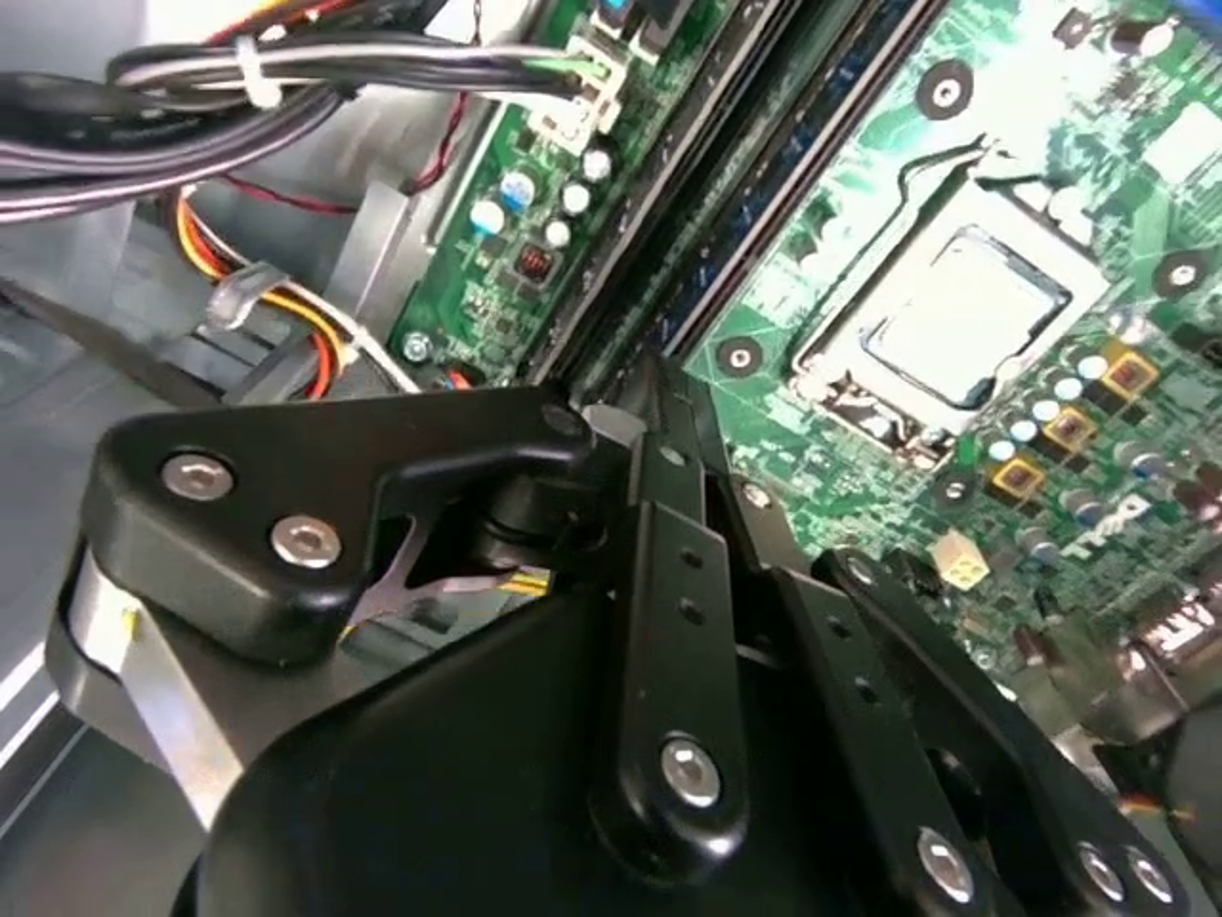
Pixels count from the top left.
Any idea how wide the CPU socket is? 0.066 metres, roughly.
Please tell me the depth of the CPU socket as seen from the camera. Its depth is about 0.180 metres.
I'd like to know the distance between the CPU socket at (961, 295) and the motherboard at (961, 362). About 0.018 metres, straight-line.
